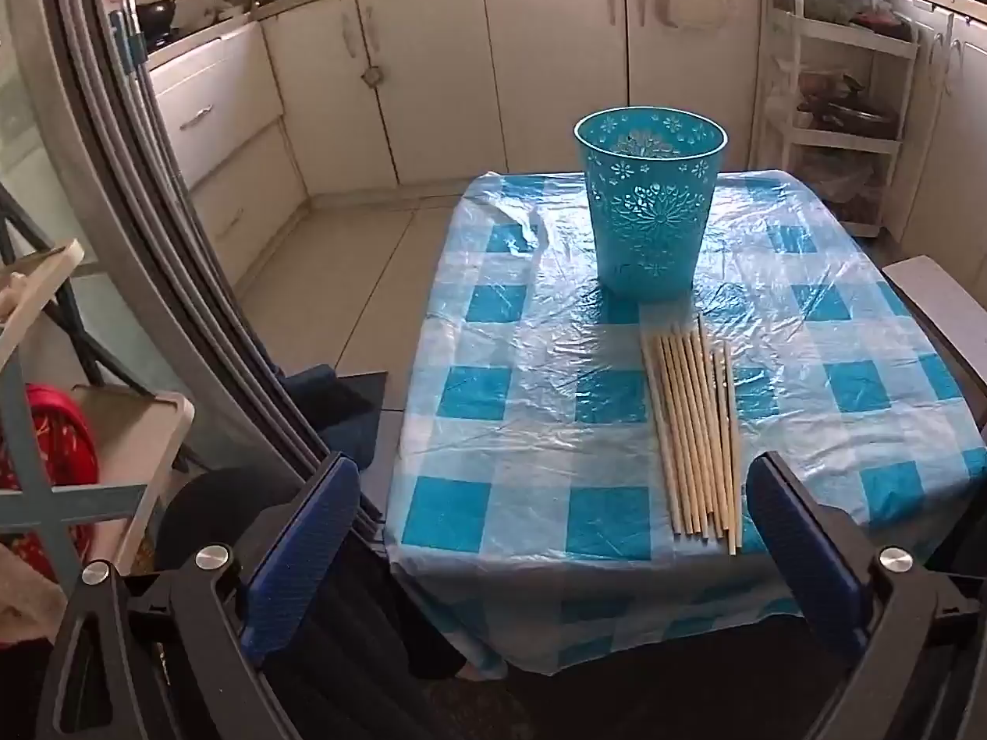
To move the turquoise perforated cup farther from the frame's centre, would a left or right pan of the camera help?
a. left
b. right
a
Is the turquoise perforated cup neither right of the centre nor in the exact middle of the photo?
a. yes
b. no
b
